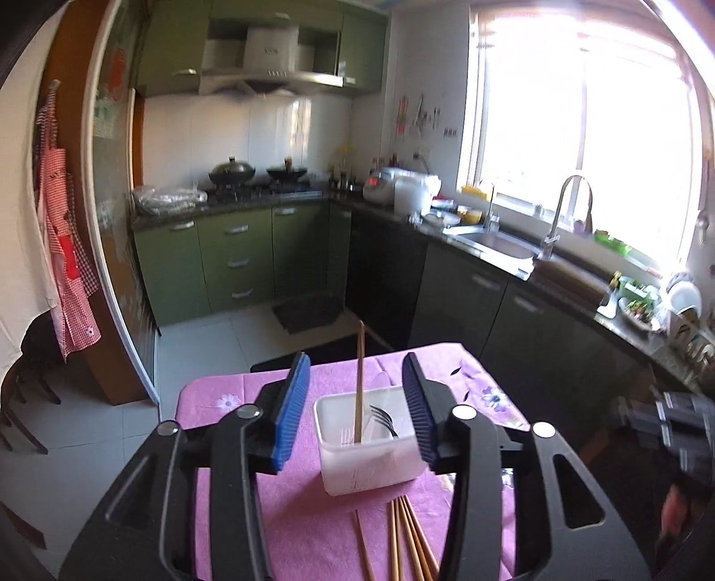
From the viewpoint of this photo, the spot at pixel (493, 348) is 0.95 m away.
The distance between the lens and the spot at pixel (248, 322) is 1.80 m.
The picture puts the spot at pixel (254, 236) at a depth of 1.62 m.
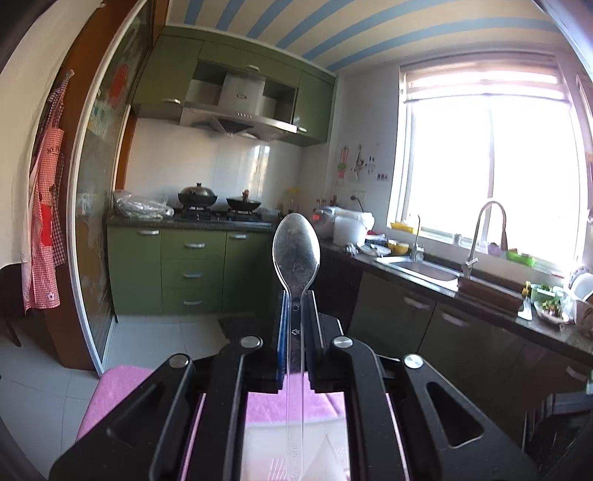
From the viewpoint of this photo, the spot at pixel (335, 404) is 0.30 m away.
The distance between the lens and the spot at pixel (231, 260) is 1.66 m.
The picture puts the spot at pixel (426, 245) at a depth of 1.30 m.
